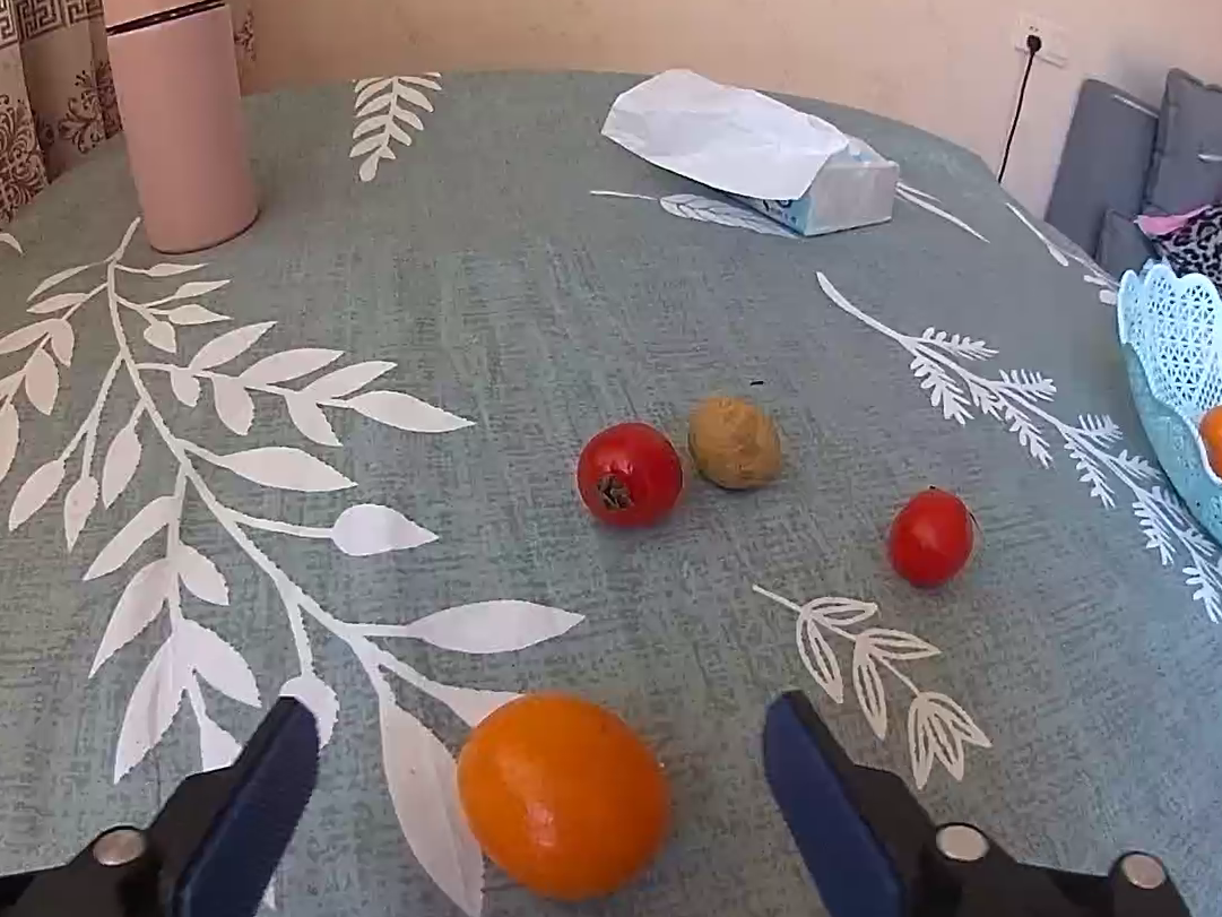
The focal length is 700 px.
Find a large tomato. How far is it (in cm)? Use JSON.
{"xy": [632, 473], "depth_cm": 18.1}
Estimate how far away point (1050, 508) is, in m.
0.208
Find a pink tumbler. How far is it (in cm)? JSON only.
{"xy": [166, 18], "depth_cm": 22.3}
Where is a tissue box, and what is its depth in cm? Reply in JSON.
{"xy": [851, 192], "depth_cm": 32.9}
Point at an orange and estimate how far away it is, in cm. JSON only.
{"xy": [562, 795], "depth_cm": 11.2}
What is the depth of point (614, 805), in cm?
11.3
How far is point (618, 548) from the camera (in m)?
0.190
